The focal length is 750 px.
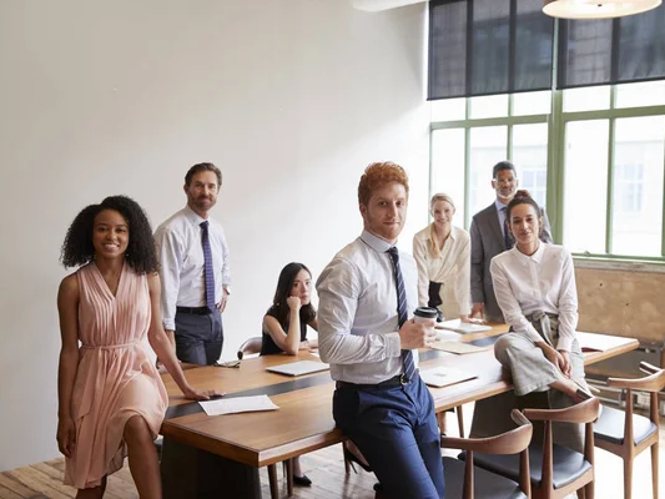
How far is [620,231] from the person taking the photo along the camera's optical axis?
693 cm

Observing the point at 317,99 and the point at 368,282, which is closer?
the point at 368,282

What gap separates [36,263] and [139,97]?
4.75 feet

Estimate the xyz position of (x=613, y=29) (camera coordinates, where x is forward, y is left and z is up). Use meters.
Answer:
(6.71, -2.52, 1.97)

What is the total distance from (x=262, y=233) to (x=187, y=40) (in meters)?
1.74

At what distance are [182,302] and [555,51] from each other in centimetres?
451

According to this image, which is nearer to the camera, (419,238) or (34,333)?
(34,333)

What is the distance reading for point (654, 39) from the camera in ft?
21.2

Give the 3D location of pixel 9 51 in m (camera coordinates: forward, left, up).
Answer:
(4.92, 2.10, 1.29)

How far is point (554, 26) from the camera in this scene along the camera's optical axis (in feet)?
23.5

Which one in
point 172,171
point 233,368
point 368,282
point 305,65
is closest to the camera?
point 368,282

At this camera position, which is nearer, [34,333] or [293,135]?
[34,333]

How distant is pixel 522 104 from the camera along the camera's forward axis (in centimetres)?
760

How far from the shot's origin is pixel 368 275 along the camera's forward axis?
9.08 feet

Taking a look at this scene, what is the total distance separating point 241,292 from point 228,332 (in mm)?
358

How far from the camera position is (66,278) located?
310 cm

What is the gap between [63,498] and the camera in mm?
4547

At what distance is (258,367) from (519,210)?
1.60m

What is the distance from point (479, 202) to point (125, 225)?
18.0ft

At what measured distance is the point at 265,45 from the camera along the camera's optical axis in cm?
657

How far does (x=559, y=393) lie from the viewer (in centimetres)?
374

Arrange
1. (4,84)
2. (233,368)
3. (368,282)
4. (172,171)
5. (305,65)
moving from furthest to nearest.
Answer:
1. (305,65)
2. (172,171)
3. (4,84)
4. (233,368)
5. (368,282)

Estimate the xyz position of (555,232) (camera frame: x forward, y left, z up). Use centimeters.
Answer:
(729, -218, 16)
